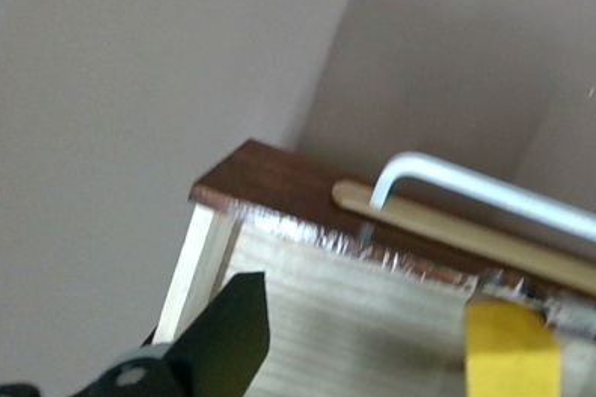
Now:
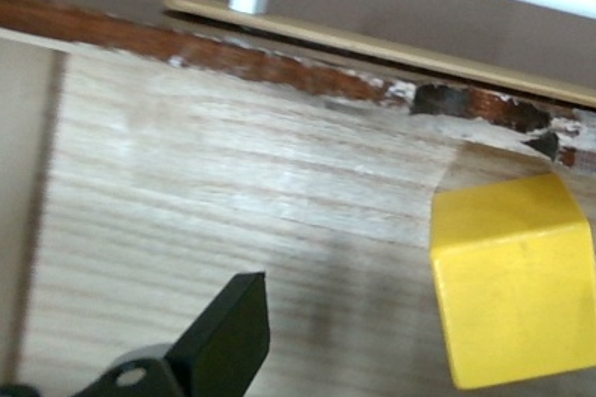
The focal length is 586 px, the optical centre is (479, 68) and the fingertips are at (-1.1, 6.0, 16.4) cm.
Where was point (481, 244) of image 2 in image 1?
[496, 355]
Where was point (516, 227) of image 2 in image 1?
[517, 346]
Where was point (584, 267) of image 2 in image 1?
[552, 376]
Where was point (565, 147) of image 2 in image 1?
[551, 320]
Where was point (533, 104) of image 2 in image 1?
[538, 286]
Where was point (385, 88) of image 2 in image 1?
[462, 282]
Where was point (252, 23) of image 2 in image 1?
[381, 216]
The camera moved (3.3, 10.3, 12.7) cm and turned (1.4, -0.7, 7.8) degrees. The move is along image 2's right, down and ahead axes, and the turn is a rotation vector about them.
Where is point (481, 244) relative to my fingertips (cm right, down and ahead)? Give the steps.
Same point in image 1: (496, 355)
Lens distortion: small
With the camera's turn undone = (496, 355) rotated by (-1.4, 0.7, -7.8) degrees = (544, 368)
Shift in y = 368 − 244 = 124 px
Pixels from centre = 368 − 68 = 300 px
Depth = (focal length × move down − pixels from centre × move ahead) ÷ shift = (586 × 10.3 − 300 × 12.7) ÷ 124 = (6035.8 − 3810) ÷ 124 = 2225.8 ÷ 124 = 18.0 cm
Right of the camera = (x − centre x) × depth ÷ focal length = (481 − 479) × 18.0 ÷ 586 = 0.1 cm
Down from the camera = (y − centre y) × depth ÷ focal length = (244 − 68) × 18.0 ÷ 586 = 5.4 cm
Offset = (right, down, depth) − fingertips = (0.1, 5.4, 18.0) − (-1.1, 6.0, 16.4) = (1.2, -0.6, 1.6) cm
Would the fingertips close on that exact spot? no
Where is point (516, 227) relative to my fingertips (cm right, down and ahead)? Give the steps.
Same point in image 1: (517, 346)
Lens distortion: small
With the camera's turn undone = (517, 346) rotated by (-1.4, 0.7, -7.8) degrees = (564, 356)
Shift in y = 356 − 227 = 129 px
Pixels from centre = 356 − 68 = 288 px
Depth = (focal length × move down − pixels from centre × move ahead) ÷ shift = (586 × 10.3 − 288 × 12.7) ÷ 129 = (6035.8 − 3657.6) ÷ 129 = 2378.2 ÷ 129 = 18.4 cm
Right of the camera = (x − centre x) × depth ÷ focal length = (516 − 479) × 18.4 ÷ 586 = 1.2 cm
Down from the camera = (y − centre y) × depth ÷ focal length = (227 − 68) × 18.4 ÷ 586 = 5.0 cm
Offset = (right, down, depth) − fingertips = (1.2, 5.0, 18.4) − (-1.1, 6.0, 16.4) = (2.3, -1.0, 2.0) cm
Would the fingertips close on that exact spot? no
